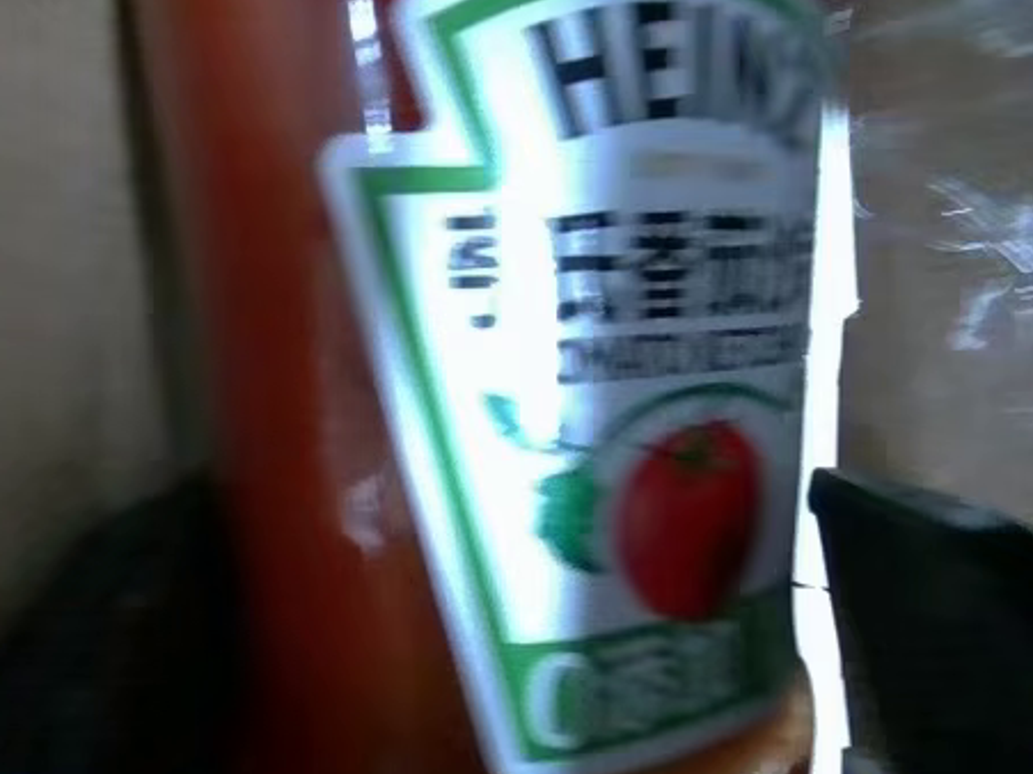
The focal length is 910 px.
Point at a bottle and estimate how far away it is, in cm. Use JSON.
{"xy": [489, 120], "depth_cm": 6.6}
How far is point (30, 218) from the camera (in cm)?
8.7
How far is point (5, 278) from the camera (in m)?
0.085
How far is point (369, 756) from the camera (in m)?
0.077
